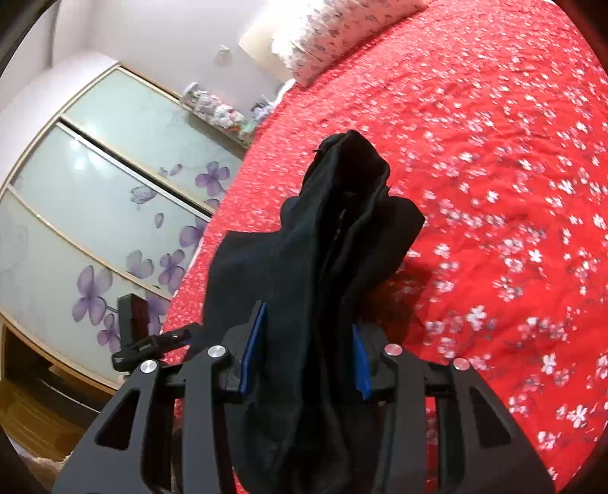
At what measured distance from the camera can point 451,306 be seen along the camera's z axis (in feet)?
0.41

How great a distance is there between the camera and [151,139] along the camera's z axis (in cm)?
156.0

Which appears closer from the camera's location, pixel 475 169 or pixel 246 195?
pixel 475 169

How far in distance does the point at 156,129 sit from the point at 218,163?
0.70 m

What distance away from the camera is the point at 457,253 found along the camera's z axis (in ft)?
0.46

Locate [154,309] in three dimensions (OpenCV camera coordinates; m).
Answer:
(-1.099, 0.454, 1.430)

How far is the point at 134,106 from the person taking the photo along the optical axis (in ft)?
4.71

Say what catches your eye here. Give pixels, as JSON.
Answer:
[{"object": "pants", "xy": [342, 227]}]

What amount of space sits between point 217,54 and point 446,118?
2.03m

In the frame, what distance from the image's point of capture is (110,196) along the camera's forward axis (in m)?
1.30

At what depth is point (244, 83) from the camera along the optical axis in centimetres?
158.8

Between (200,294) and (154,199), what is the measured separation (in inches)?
57.33

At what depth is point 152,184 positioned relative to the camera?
1554 mm

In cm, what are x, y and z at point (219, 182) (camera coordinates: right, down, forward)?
(-76.5, -58.1, 197.5)

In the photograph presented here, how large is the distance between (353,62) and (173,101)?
2.00 metres

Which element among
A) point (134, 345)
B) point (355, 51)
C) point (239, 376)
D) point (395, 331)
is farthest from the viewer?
point (355, 51)

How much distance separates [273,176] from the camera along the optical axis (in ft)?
1.87

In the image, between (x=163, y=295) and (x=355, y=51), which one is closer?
(x=355, y=51)
